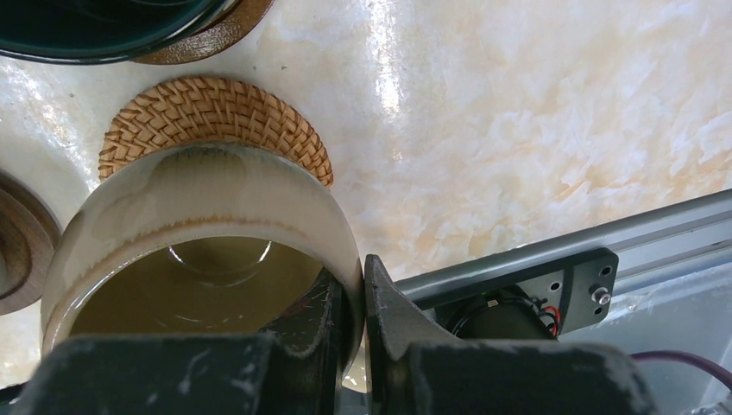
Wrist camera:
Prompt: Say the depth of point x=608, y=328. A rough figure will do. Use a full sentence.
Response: Measured from the camera, point x=608, y=328 is 31 centimetres away.

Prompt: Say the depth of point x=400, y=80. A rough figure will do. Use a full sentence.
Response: Measured from the camera, point x=400, y=80 is 18 centimetres away.

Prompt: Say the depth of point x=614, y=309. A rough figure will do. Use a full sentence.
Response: Measured from the camera, point x=614, y=309 is 30 centimetres away.

